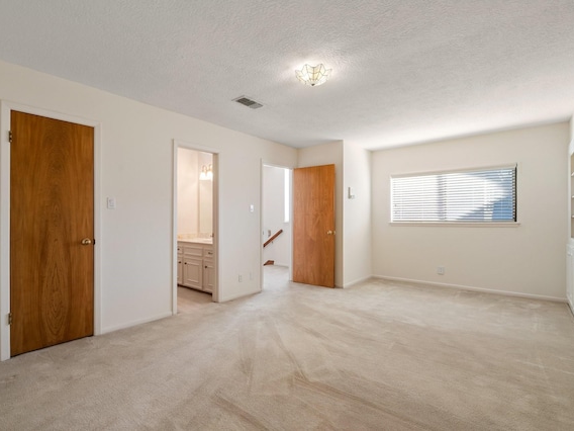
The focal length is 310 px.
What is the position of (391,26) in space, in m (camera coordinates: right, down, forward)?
(0.70, -1.27, 2.08)

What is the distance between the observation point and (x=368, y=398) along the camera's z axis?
6.70 feet

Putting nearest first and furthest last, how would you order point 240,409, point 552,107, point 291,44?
point 240,409 → point 291,44 → point 552,107

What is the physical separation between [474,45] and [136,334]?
3.89m

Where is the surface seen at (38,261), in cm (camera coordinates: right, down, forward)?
(-222, 41, 270)

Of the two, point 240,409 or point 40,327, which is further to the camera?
point 40,327

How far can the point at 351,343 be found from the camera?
2908 millimetres

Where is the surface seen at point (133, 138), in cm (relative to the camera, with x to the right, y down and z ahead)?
(-170, -86, 336)

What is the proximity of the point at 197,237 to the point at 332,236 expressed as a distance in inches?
104

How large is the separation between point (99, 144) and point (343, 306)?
344 centimetres

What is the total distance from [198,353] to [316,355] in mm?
1028

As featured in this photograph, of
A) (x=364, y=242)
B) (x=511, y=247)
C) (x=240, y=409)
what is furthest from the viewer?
(x=364, y=242)

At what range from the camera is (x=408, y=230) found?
5.61 metres

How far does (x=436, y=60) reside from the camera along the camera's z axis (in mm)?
2531

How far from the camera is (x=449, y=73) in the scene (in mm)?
2757

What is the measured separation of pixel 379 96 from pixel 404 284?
11.3 feet

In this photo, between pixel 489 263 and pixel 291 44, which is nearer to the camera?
pixel 291 44

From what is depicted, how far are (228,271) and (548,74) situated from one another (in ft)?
13.5

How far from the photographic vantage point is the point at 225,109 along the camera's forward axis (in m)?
3.64

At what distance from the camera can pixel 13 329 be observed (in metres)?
2.54

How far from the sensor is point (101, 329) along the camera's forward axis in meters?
3.07

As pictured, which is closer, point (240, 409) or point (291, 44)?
point (240, 409)

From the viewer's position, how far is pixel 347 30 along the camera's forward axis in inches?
83.4
